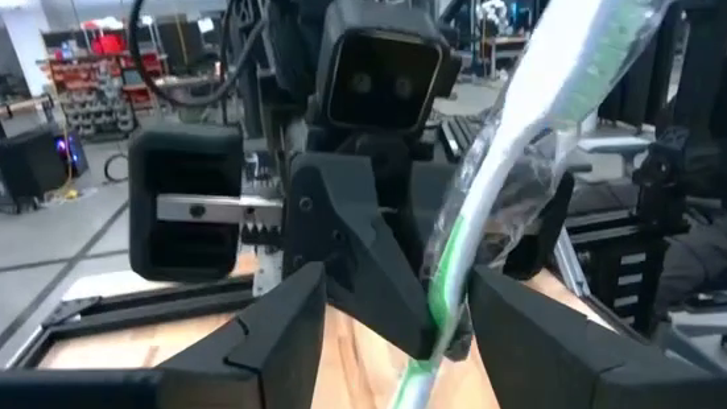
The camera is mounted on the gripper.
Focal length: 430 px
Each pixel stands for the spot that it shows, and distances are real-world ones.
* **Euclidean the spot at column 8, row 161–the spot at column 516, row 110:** 4.19m.
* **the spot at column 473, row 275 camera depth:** 0.10m.
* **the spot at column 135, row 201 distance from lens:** 0.16m.
